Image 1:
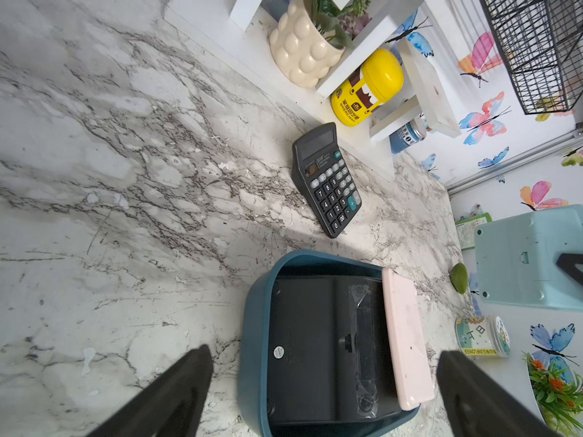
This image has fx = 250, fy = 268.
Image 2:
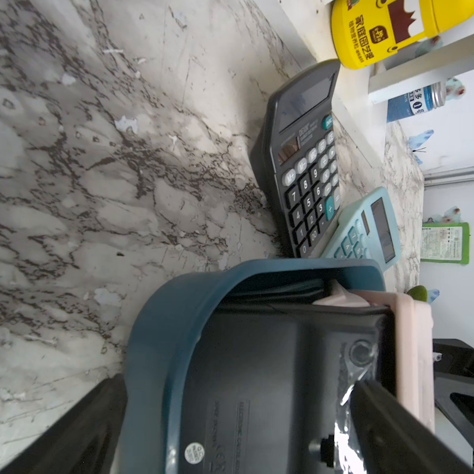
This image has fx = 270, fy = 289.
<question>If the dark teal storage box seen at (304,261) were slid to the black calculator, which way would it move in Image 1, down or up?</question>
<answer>up</answer>
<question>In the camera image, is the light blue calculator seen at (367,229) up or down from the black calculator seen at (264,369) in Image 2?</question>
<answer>up</answer>
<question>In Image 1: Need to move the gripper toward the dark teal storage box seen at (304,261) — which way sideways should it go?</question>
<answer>left</answer>
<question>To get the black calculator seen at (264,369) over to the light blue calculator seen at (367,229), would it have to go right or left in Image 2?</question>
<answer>right</answer>
